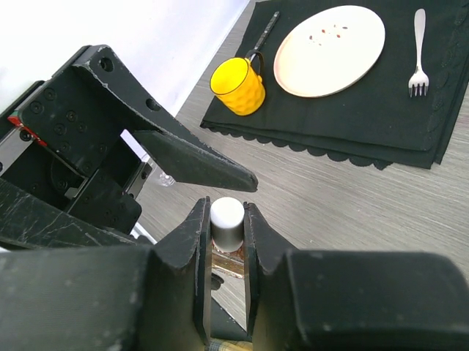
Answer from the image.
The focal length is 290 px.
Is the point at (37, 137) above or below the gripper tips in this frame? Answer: above
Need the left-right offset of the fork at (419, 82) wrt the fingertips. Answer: right: 28.5 cm
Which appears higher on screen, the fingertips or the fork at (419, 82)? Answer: the fork at (419, 82)
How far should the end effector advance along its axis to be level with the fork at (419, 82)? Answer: about 31.1 cm
